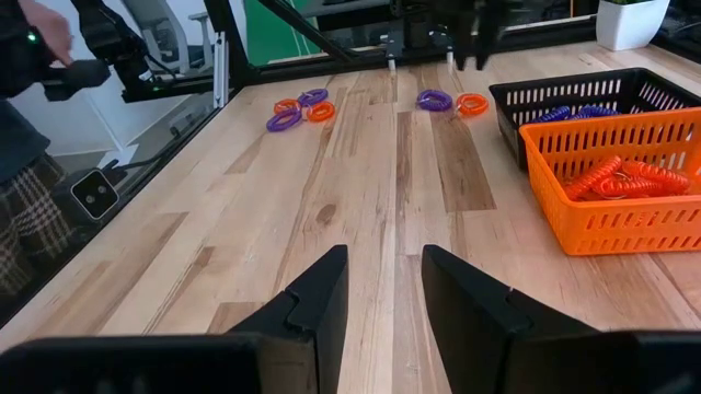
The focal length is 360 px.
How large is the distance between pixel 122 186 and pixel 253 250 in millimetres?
226

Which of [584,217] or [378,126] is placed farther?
[378,126]

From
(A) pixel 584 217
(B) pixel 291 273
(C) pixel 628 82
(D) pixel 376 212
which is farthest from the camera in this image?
(C) pixel 628 82

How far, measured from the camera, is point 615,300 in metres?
0.219

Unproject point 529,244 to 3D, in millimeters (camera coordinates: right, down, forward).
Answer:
(131, 35, 267)

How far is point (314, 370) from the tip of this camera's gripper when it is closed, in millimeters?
55

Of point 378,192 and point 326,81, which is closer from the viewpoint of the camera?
point 378,192

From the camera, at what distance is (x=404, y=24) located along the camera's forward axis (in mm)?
647

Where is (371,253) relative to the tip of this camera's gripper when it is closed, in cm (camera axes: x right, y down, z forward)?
(0.3, 2.6, 17.8)

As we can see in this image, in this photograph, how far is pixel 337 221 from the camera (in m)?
0.327

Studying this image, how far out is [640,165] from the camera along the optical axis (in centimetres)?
26.4

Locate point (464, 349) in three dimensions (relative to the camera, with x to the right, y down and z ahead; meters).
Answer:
(0.023, 0.032, 0.076)

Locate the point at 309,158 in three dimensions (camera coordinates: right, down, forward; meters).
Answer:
(-0.055, -0.049, 0.434)

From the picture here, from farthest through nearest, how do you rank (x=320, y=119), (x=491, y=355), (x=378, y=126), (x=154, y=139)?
(x=154, y=139), (x=320, y=119), (x=378, y=126), (x=491, y=355)

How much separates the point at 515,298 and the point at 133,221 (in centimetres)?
41.6

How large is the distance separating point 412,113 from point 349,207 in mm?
214

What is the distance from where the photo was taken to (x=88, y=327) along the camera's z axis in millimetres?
272

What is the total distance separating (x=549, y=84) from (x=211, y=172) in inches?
15.74

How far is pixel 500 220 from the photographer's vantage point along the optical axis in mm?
293

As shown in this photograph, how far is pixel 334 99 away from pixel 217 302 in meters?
0.399

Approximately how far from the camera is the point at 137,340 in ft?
0.115

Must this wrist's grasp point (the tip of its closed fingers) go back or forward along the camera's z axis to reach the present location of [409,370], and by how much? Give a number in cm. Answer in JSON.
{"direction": "forward", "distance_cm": 9.6}

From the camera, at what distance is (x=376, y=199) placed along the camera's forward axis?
344 millimetres

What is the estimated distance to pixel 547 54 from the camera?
0.596 meters

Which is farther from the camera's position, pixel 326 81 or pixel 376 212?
pixel 326 81

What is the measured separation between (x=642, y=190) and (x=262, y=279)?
291mm

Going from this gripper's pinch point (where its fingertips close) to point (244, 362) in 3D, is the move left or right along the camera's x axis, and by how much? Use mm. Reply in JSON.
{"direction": "left", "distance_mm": 21}
